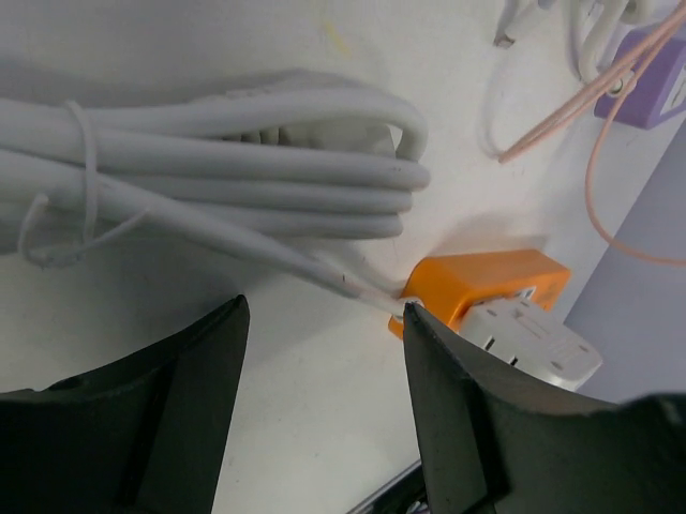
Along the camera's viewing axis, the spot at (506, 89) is 18.5 centimeters out.
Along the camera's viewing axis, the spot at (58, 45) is 8.2 centimeters out.
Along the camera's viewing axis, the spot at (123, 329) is 12.6 centimeters out.
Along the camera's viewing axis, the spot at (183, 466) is 9.3 centimeters out.
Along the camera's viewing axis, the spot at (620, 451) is 3.9 centimeters out.
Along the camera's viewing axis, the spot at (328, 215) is 10.7 centimeters out.
